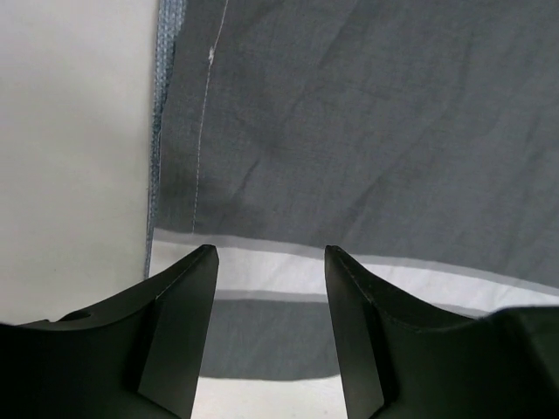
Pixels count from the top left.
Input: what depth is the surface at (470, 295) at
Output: roughly 24.5 cm
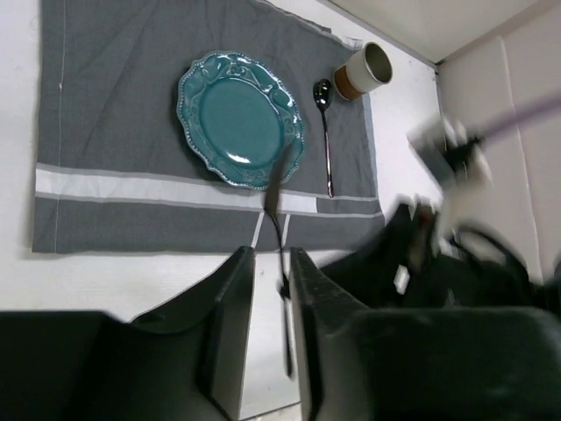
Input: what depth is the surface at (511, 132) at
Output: roughly 79.7 cm
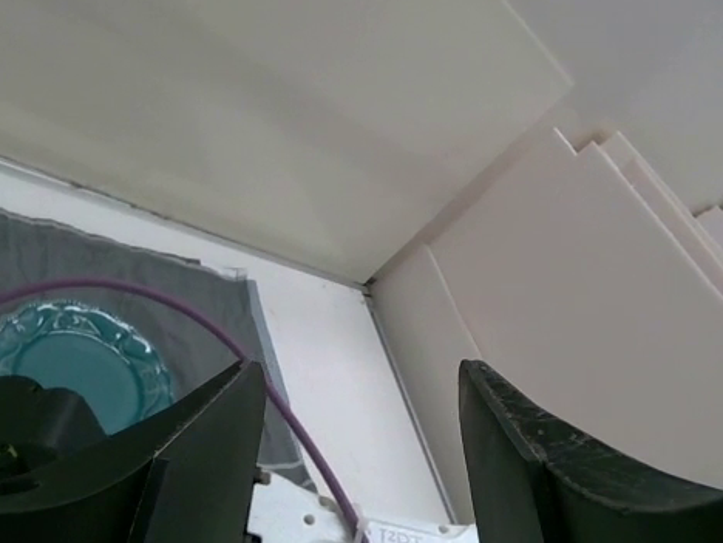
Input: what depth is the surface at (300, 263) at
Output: roughly 114.7 cm
